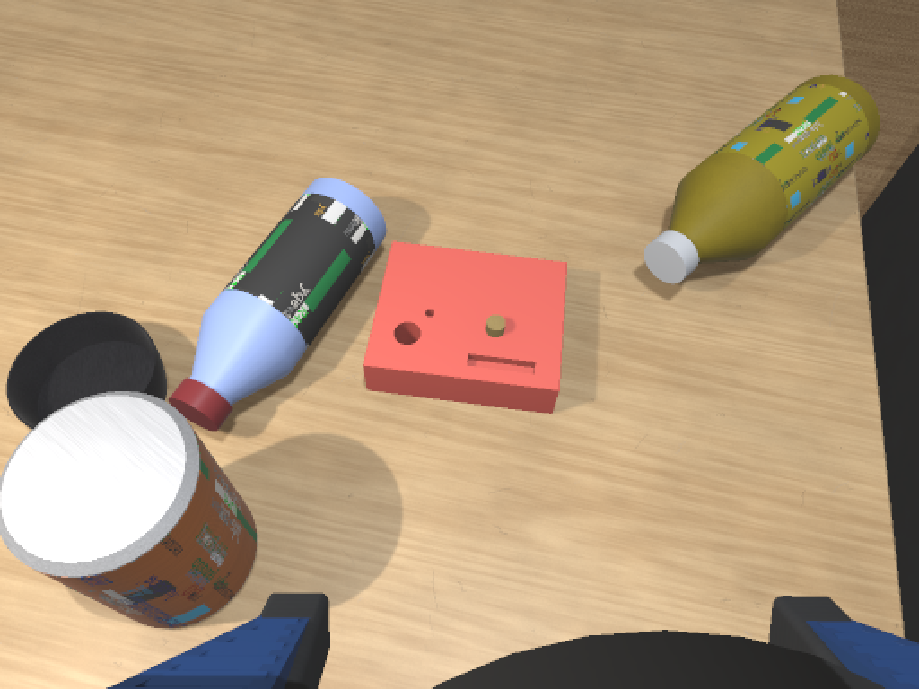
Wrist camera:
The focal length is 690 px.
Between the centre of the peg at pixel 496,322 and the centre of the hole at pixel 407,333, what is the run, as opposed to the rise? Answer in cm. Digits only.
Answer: 5
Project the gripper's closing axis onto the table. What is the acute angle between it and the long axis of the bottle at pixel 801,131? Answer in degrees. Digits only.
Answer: 44
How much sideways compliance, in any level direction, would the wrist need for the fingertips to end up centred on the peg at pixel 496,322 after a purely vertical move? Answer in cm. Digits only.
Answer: 19
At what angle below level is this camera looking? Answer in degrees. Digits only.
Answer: 58
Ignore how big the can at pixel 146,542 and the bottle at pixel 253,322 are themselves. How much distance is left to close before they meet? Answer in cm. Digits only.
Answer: 2
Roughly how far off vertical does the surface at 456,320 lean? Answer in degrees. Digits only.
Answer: 90
